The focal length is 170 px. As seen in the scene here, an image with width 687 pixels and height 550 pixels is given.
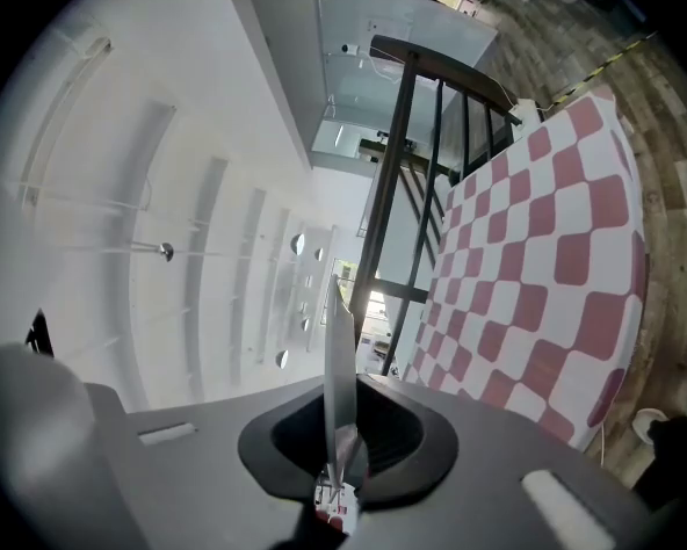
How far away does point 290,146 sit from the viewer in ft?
7.388

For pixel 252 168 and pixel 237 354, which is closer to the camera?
pixel 252 168

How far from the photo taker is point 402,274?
2038 millimetres

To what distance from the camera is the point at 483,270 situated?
37.3cm

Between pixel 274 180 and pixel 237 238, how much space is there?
4.969 ft

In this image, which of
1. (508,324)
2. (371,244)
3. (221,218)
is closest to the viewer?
(508,324)

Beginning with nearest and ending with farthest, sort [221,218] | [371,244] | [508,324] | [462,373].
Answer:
[508,324] < [462,373] < [371,244] < [221,218]

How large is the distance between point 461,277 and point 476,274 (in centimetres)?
6.5

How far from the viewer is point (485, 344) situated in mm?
303

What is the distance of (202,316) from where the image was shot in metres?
2.902

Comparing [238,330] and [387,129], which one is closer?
[387,129]

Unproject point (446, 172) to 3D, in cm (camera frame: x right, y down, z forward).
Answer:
(137.9, -143.2, 200.0)

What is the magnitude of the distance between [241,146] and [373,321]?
677.2cm

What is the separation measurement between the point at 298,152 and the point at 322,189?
1459mm

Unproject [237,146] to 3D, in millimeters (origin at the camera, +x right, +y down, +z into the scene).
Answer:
(-1697, -2045, 2243)

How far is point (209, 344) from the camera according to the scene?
3146mm

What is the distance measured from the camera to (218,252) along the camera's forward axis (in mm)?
3111

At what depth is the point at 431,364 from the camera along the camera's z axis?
0.487m

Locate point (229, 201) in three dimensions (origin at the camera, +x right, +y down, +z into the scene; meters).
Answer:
(-2.269, -1.477, 3.052)

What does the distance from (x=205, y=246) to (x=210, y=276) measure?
2.234 feet

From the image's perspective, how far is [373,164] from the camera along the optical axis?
3.066 meters

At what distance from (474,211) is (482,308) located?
0.304 meters

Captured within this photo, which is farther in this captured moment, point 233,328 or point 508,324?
point 233,328
